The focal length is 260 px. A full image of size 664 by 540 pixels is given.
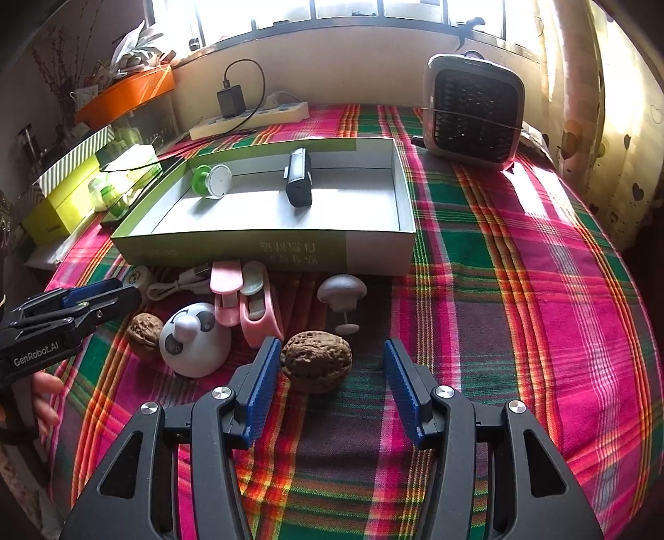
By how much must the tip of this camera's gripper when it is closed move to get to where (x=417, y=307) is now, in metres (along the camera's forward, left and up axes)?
(0.010, -0.049, 0.020)

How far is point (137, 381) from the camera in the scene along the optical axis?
118 mm

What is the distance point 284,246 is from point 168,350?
0.09 meters

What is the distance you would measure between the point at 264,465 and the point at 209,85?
69.7 centimetres

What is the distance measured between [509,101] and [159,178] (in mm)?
446

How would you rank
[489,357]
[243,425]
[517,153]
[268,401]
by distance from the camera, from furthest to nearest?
[517,153] > [489,357] > [268,401] > [243,425]

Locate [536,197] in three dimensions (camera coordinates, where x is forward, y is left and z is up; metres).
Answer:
(0.209, -0.237, 0.093)

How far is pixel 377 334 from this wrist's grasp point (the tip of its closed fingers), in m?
0.03

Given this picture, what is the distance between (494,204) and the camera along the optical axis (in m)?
0.20

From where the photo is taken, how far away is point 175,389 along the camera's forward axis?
4.55 inches

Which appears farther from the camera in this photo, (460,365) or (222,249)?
(222,249)

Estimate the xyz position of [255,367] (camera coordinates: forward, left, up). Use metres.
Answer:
(0.090, 0.028, -0.034)

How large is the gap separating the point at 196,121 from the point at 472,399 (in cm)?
74.3

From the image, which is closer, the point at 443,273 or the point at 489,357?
the point at 489,357

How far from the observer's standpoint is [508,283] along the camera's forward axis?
0.464 feet

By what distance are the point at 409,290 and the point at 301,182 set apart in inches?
4.55

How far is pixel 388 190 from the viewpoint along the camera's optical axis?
0.21m

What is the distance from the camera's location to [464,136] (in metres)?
0.22

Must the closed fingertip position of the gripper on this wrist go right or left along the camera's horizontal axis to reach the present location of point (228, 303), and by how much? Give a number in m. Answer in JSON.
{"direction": "left", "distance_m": 0.053}

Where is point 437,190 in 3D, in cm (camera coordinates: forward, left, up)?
(21.3, -10.0, 8.1)

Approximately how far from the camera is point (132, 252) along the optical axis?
0.547ft

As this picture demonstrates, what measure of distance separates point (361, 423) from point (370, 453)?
16mm

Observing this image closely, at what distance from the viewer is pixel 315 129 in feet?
1.15

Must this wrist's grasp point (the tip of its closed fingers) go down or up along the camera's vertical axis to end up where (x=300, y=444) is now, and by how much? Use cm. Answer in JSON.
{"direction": "down", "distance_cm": 3.9}

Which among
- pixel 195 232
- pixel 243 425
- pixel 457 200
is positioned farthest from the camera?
pixel 457 200

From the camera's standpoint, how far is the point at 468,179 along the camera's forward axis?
22.7 centimetres

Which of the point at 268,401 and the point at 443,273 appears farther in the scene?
the point at 443,273
